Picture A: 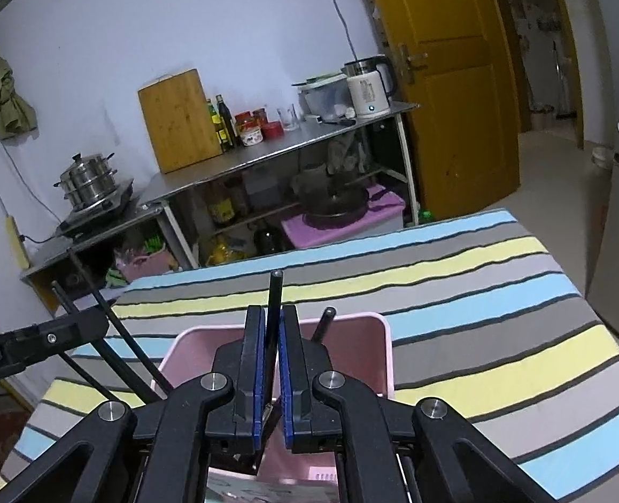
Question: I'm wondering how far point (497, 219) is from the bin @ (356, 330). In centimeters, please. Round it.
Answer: 41 centimetres

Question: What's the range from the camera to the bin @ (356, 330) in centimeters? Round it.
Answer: 20 centimetres

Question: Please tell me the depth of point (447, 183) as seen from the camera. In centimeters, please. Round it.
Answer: 159 centimetres

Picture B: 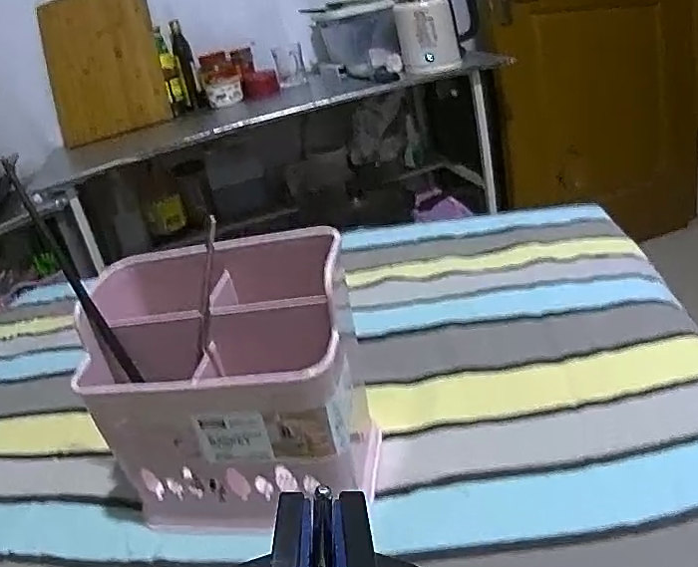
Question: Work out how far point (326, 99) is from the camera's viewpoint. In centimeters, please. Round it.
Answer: 136 centimetres

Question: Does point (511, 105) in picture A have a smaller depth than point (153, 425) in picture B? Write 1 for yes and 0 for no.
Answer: 0

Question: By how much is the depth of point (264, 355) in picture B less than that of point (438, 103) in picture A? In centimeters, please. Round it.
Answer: 106 centimetres

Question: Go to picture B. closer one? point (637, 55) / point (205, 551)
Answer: Point (205, 551)

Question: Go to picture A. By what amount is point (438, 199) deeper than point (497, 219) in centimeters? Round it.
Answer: 112 centimetres

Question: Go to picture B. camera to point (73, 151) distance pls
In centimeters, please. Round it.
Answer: 151 centimetres

